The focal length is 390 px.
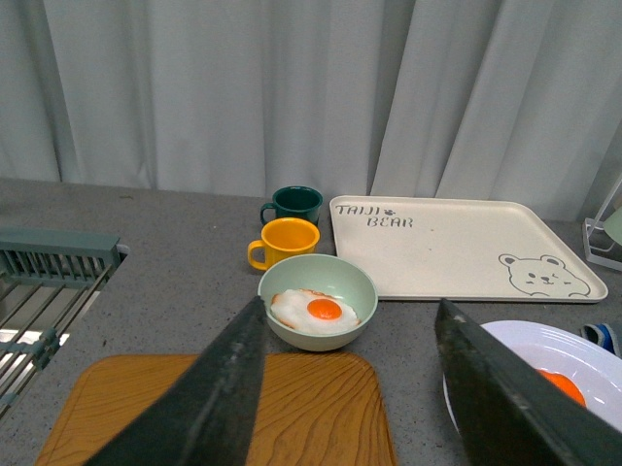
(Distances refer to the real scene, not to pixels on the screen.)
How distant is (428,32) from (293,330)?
18.16 inches

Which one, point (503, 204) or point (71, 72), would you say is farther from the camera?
point (503, 204)

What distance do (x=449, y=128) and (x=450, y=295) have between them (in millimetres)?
304

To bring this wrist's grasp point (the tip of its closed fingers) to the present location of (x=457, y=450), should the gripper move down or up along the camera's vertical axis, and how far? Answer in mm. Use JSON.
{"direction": "down", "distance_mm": 172}

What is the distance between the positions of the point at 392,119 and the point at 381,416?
1.482 ft

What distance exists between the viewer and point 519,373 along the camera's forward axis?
71mm

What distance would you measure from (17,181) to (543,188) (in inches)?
38.76

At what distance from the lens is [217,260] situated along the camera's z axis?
558 millimetres

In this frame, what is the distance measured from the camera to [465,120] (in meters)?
0.626

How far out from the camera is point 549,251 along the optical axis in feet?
2.056

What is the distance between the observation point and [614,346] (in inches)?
17.59

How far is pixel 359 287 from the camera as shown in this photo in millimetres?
463

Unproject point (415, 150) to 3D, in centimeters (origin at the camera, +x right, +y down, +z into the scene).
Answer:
(17.9, -15.0, 66.1)

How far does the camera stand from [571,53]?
1.871 feet

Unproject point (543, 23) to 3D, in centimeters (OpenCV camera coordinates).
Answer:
(33.3, -30.7, 54.8)

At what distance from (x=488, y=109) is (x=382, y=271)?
318 millimetres

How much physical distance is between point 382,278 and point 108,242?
40.6cm

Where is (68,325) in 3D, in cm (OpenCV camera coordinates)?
(-30.4, 10.9, 48.3)

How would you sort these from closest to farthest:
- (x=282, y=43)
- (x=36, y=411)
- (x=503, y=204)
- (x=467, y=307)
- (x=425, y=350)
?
1. (x=36, y=411)
2. (x=425, y=350)
3. (x=467, y=307)
4. (x=282, y=43)
5. (x=503, y=204)

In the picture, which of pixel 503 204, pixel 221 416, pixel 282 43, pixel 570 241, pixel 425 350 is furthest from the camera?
pixel 503 204

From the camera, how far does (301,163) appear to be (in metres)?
0.685

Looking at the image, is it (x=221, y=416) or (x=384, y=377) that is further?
(x=384, y=377)

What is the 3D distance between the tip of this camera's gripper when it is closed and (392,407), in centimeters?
31.9

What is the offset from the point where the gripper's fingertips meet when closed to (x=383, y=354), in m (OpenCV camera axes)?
(0.071, 0.111, 0.331)

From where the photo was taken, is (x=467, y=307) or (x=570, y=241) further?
(x=570, y=241)

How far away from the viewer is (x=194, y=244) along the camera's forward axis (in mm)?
591

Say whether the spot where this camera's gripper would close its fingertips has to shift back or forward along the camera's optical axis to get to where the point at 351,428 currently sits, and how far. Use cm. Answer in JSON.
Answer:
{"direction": "forward", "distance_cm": 24.2}
